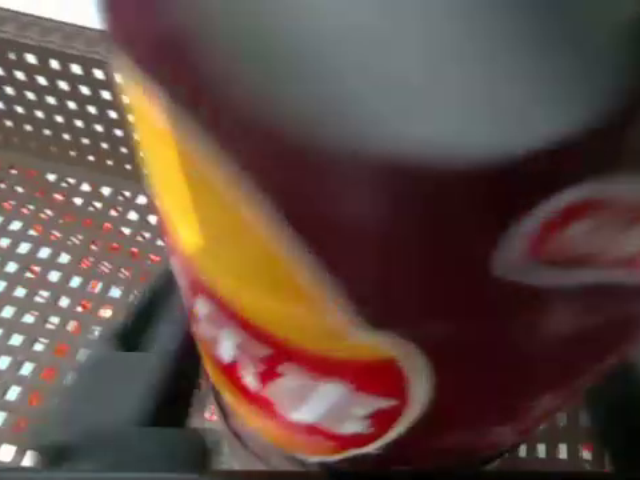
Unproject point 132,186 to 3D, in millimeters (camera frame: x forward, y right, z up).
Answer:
(241, -101, 29)

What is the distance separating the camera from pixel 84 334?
206mm

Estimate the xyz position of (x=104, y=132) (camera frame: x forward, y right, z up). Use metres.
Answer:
(0.223, -0.107, 0.053)

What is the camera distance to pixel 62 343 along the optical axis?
8.01 inches

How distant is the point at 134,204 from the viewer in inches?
9.31

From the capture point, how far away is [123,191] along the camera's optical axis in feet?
0.79

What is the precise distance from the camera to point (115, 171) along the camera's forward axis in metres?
0.24

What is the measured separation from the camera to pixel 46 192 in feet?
0.77

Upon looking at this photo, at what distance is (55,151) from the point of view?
0.777 feet

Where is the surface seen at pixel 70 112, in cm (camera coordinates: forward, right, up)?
(21.8, -12.0, 6.2)

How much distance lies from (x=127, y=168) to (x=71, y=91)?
44mm

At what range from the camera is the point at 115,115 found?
0.22 meters

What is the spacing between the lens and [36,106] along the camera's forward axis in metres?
0.22
